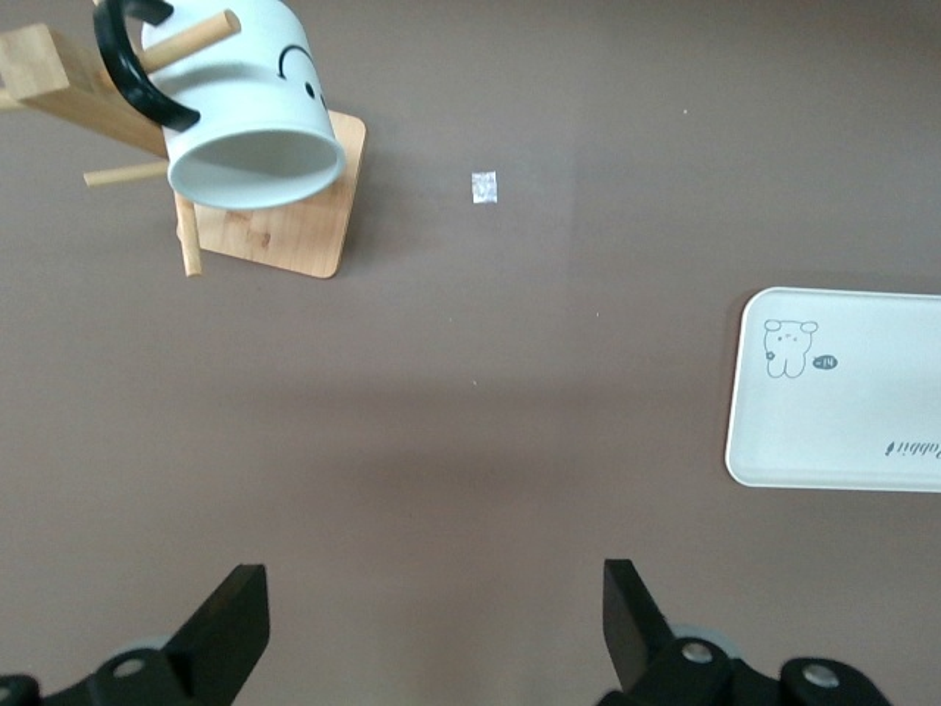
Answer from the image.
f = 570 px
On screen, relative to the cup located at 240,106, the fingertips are lower.
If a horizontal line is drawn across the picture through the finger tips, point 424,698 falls below it.
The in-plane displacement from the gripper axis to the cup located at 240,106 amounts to 11 centimetres to the left and 18 centimetres up.
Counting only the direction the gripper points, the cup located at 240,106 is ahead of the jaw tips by 13 centimetres.
